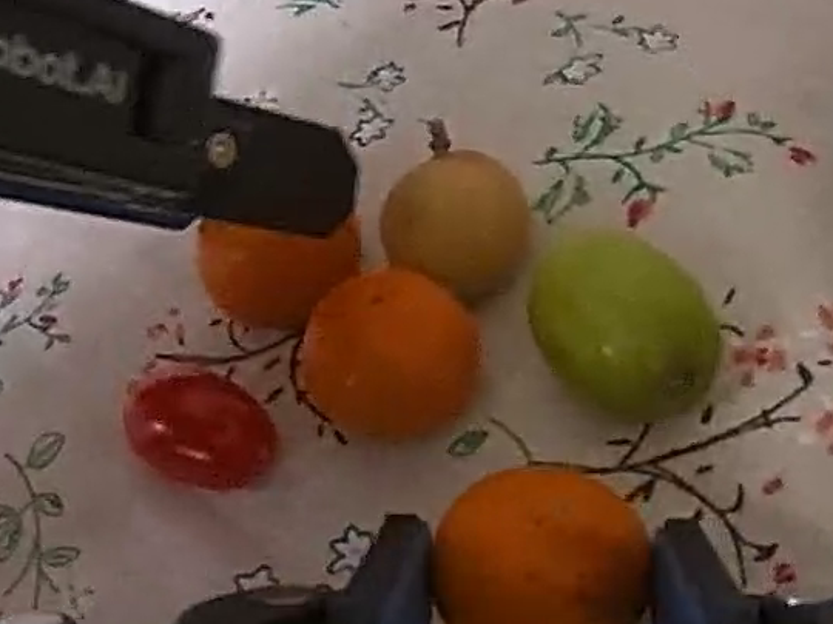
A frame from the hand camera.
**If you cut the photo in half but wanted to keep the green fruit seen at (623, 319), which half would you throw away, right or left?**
left

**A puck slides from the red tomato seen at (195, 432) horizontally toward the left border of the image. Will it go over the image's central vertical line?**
no

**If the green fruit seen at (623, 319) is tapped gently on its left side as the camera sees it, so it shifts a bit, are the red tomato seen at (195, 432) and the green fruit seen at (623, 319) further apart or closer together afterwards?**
further apart

